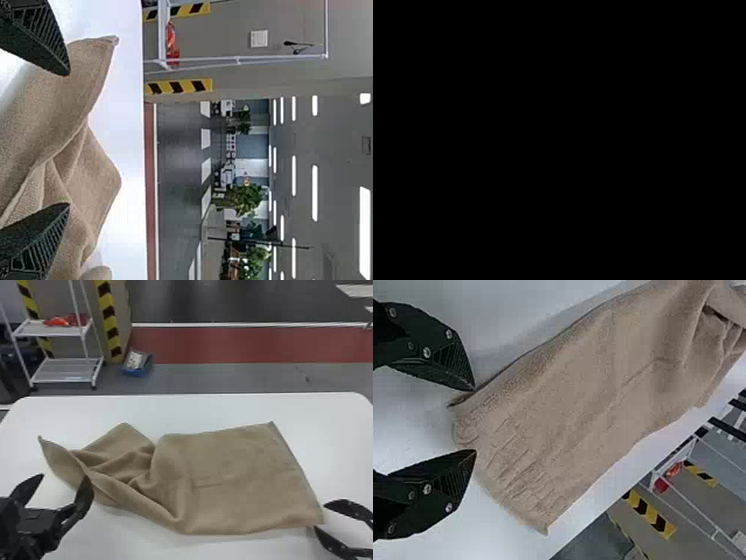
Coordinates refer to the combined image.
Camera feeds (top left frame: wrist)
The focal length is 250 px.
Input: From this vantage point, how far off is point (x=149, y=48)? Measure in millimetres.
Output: ~2140 millimetres
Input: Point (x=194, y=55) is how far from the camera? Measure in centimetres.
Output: ~209.7 centimetres
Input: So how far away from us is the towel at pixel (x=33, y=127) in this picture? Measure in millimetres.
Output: ~255 millimetres
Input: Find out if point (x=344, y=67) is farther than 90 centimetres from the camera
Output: Yes
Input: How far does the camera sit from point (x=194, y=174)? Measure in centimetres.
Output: ~558.6 centimetres
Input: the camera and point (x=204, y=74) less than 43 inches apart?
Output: No
